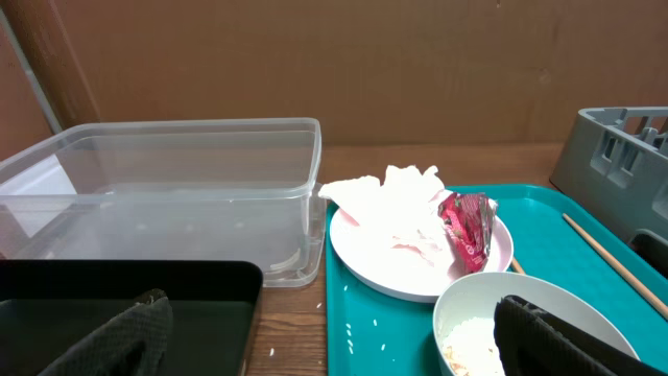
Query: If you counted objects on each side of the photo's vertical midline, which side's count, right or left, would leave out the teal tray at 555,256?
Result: left
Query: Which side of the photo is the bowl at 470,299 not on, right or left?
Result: left
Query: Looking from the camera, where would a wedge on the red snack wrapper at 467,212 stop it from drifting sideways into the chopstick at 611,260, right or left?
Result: right
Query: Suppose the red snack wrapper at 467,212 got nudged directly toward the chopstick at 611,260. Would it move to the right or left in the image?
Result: right
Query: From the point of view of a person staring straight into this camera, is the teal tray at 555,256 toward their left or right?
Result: left
